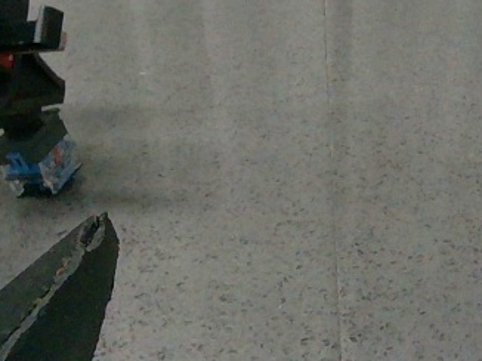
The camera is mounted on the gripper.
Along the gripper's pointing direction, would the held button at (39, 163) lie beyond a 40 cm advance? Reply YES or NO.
NO
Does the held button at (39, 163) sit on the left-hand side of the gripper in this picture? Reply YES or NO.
YES
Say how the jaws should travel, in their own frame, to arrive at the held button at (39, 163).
left by 14.6 cm, down by 12.4 cm and forward by 18.5 cm
